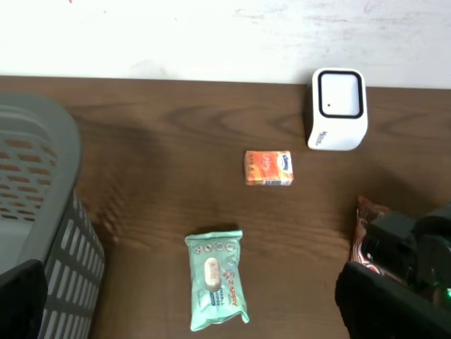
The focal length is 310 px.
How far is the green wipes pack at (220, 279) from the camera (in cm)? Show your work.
True size: about 6.5 cm
Edge pixels: (192, 282), (240, 278)
Size in the image = sqrt((240 - 192)^2 + (282 - 278)^2) = 48 px
Distance = focal length * true size / size in the image = 310 * 6.5 / 48 = 42.0 cm
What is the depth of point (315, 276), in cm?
44.0
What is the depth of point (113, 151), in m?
0.556
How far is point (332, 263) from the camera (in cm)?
44.9
